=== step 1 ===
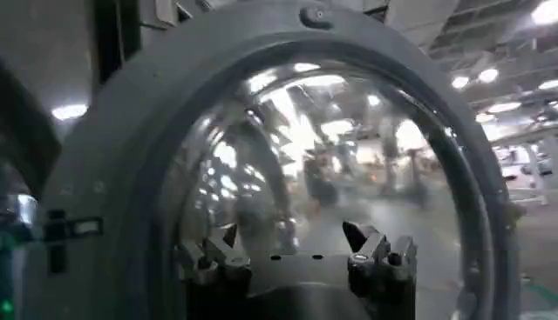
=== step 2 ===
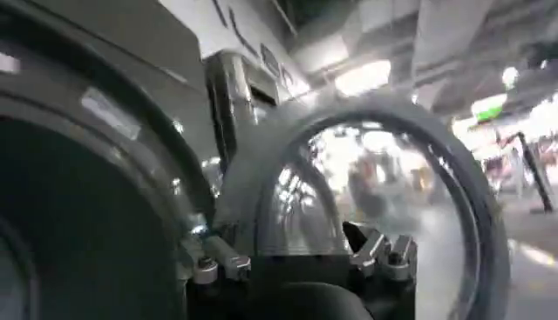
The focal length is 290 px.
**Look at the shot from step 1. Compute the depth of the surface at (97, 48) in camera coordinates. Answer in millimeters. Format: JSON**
{"answer_mm": 331}

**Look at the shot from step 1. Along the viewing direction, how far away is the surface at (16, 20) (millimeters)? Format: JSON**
{"answer_mm": 250}

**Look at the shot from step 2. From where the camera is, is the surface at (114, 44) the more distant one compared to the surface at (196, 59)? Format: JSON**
{"answer": false}

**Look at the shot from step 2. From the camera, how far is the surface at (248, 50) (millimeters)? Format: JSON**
{"answer_mm": 3319}

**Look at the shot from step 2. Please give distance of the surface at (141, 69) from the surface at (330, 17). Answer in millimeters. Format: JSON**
{"answer_mm": 5471}

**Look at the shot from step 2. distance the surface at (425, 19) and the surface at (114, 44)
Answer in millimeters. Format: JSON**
{"answer_mm": 6119}

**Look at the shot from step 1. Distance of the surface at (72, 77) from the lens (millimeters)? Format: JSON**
{"answer_mm": 289}

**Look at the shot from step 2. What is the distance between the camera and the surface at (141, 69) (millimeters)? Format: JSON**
{"answer_mm": 404}

